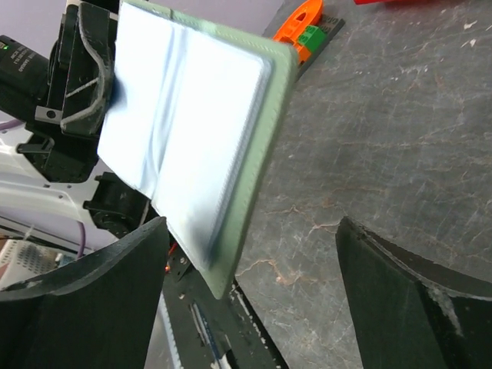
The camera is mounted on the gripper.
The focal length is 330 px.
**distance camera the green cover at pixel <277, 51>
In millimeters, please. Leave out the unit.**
110

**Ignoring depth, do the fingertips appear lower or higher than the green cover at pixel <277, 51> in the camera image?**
lower

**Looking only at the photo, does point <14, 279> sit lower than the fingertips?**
yes

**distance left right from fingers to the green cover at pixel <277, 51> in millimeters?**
right: 9

